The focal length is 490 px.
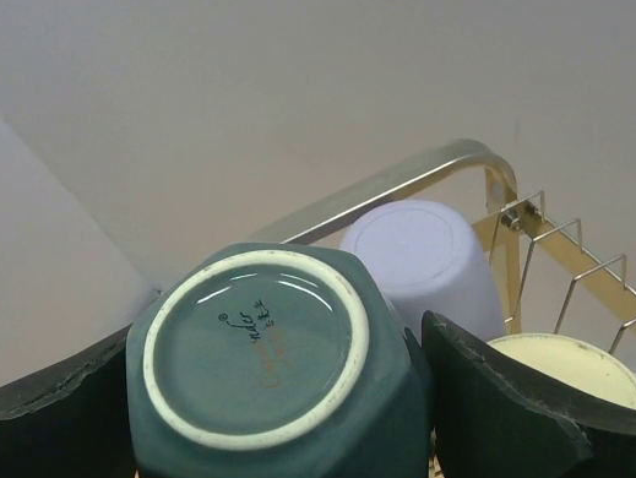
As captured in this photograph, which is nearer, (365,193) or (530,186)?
(365,193)

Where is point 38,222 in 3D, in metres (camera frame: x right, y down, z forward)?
(-0.416, -0.025, 0.709)

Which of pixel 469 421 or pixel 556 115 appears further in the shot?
pixel 556 115

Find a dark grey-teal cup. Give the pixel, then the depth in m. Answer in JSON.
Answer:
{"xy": [271, 396], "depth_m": 0.090}

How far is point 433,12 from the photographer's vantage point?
0.340m

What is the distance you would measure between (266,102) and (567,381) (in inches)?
14.98

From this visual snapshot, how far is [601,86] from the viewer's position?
33.2cm

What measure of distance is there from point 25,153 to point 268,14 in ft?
1.584

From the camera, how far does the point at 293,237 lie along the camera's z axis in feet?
0.811

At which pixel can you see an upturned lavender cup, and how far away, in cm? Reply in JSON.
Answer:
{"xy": [423, 255], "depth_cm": 17.4}

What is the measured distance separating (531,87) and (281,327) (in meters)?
0.323

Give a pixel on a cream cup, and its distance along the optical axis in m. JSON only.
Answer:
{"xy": [576, 373], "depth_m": 0.151}

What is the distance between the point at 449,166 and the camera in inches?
9.93

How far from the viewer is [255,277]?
0.360ft

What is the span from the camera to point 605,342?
1.776 feet

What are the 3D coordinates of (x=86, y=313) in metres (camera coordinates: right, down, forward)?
(-0.388, 0.124, 0.795)

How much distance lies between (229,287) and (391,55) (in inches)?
12.46

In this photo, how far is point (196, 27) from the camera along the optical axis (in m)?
0.430

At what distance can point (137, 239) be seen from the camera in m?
0.812

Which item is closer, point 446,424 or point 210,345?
point 210,345
